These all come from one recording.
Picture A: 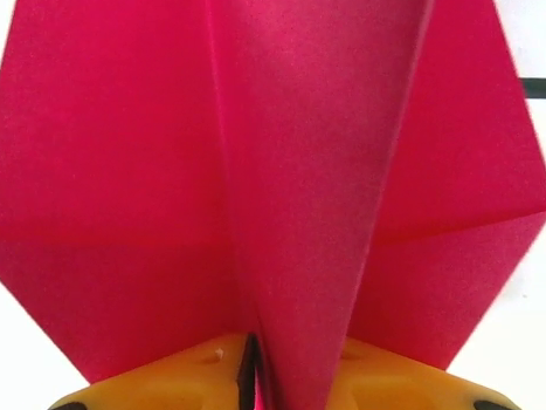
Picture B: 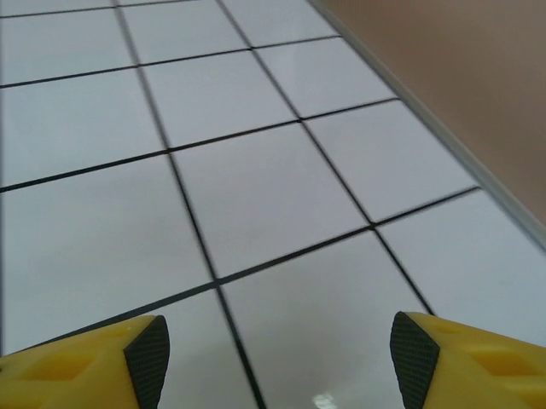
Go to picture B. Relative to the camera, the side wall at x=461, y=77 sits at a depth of 28 centimetres.
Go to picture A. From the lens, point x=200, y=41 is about 7 centimetres away.
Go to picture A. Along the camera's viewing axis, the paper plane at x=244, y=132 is 7 centimetres out.
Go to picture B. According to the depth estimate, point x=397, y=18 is 33 centimetres from the camera.
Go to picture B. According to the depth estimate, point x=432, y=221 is 22 centimetres from the camera.
